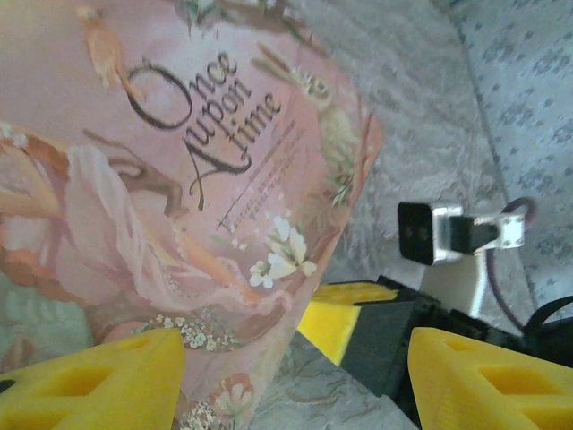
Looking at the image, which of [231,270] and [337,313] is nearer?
[231,270]

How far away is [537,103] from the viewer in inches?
22.57

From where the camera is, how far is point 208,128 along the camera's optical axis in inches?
5.99

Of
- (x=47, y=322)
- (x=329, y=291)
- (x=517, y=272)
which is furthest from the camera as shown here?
(x=517, y=272)

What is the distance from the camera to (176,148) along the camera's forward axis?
141mm

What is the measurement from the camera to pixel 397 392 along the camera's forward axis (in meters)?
0.206

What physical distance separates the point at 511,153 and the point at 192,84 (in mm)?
631

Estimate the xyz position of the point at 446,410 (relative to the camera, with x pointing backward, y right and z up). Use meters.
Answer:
(-0.072, 0.032, -0.041)

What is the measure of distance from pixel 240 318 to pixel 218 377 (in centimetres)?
2.4

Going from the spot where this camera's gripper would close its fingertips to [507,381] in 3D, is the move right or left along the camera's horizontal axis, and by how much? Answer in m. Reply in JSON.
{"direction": "right", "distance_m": 0.043}

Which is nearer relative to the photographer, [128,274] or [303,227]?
[128,274]

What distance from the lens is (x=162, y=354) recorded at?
8.0cm

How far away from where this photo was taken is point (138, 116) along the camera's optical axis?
0.134 meters

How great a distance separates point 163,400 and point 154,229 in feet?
0.214

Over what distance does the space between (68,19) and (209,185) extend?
7.7cm

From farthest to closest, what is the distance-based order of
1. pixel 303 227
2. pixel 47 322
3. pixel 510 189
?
pixel 510 189, pixel 303 227, pixel 47 322

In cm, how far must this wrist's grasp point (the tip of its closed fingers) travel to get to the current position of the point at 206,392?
5.8

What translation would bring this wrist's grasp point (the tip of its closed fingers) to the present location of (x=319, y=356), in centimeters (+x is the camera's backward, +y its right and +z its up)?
(-18.0, 2.1, -7.4)

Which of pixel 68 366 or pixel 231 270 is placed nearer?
pixel 68 366

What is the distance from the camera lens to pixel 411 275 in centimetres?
36.8

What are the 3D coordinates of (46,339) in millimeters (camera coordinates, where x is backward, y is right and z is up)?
(-104, -73, -37)

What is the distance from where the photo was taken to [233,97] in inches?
6.43

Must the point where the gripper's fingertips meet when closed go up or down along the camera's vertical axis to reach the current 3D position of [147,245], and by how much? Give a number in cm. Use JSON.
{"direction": "up", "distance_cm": 2.4}

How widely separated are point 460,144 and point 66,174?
511 millimetres

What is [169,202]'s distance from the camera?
0.135 meters

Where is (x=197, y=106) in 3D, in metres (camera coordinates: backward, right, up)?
(-0.151, -0.040, 0.047)

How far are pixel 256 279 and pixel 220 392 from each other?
0.151 feet
